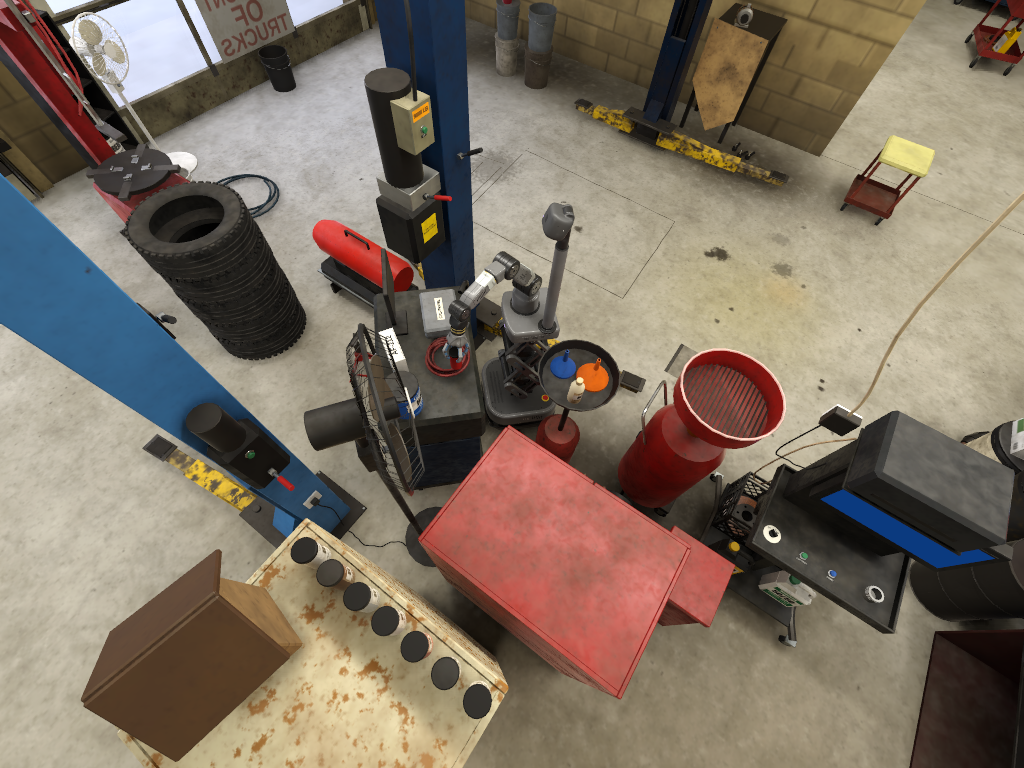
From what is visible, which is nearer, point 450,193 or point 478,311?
point 450,193

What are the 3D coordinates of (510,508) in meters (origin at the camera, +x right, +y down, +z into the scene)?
(-0.005, 0.425, 1.543)

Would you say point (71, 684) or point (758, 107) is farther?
point (758, 107)

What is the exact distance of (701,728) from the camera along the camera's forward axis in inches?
88.64

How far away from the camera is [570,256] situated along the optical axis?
381.6 cm

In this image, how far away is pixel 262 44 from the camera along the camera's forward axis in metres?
4.635

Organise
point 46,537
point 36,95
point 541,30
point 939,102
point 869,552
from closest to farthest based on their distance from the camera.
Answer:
1. point 869,552
2. point 46,537
3. point 36,95
4. point 541,30
5. point 939,102

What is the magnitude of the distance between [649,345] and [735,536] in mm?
1444

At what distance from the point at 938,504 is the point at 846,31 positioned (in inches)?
179.35

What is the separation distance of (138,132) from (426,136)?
4186mm

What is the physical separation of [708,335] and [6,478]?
15.381 feet

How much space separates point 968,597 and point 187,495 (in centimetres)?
432.3

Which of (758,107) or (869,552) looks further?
(758,107)

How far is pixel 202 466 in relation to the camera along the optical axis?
8.685 feet

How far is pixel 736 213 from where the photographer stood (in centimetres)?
418.3

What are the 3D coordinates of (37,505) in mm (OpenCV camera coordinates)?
(-2764, 708, 2631)

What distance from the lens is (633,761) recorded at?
7.137 feet

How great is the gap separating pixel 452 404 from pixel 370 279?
1.505m

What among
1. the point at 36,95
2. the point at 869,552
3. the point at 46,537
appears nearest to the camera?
the point at 869,552

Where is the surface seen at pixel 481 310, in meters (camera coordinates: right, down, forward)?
(-0.217, -0.523, 3.216)

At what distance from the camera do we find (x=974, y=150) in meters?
4.867

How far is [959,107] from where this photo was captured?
5.292 meters

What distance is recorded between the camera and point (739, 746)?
222.3 cm
